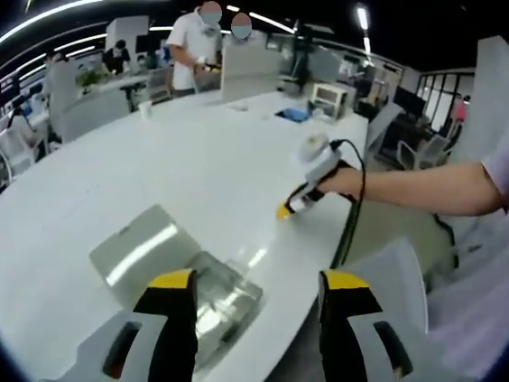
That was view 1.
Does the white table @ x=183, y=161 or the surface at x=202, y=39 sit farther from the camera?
That's the surface at x=202, y=39.

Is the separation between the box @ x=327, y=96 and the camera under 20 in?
No.

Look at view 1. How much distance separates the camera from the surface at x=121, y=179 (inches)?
18.1 in or so.

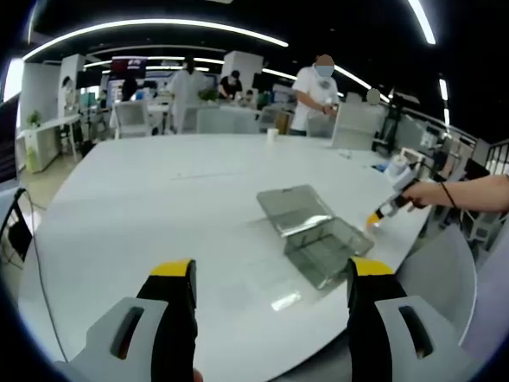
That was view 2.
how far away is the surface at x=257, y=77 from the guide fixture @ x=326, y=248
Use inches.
About 158.5 in apart.

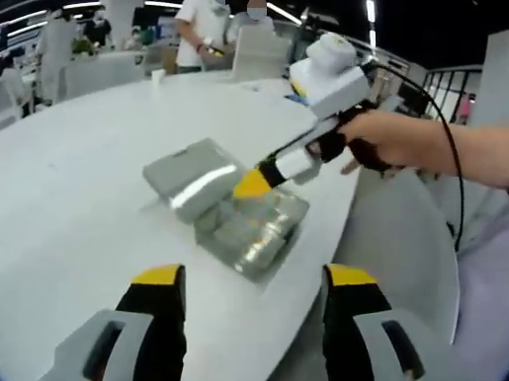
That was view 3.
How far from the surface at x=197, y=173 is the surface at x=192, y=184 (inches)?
Roughly 1.0 in.

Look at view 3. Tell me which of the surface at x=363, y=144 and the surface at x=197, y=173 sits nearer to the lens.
That's the surface at x=363, y=144.

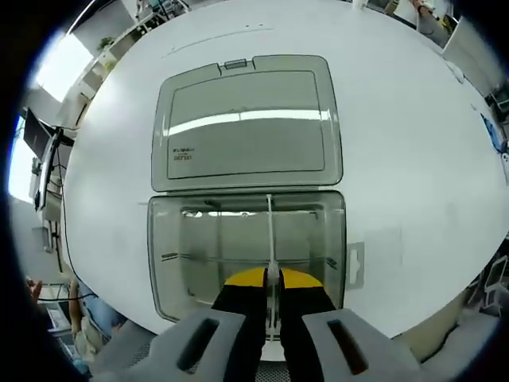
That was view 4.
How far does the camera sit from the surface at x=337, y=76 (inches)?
About 7.5 in from the camera.

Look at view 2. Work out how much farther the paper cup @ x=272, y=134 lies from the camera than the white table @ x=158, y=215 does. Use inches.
It's 29.9 in farther away.

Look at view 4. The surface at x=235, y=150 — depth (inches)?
That's 5.2 in.

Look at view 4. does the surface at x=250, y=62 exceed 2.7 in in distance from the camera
Yes.

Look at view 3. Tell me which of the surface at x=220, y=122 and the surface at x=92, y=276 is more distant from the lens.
The surface at x=220, y=122 is deeper.

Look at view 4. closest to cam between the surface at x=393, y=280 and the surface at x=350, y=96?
The surface at x=393, y=280.

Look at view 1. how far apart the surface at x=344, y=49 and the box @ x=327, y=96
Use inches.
About 185.0 in apart.

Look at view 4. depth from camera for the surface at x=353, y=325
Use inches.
It's about 1.7 in away.

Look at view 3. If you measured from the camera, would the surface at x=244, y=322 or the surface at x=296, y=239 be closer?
The surface at x=244, y=322, by the look of it.

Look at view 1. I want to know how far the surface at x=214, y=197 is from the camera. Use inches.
Maybe 17.7 in.

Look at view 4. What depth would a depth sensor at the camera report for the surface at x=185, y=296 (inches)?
Somewhere near 5.8 in.

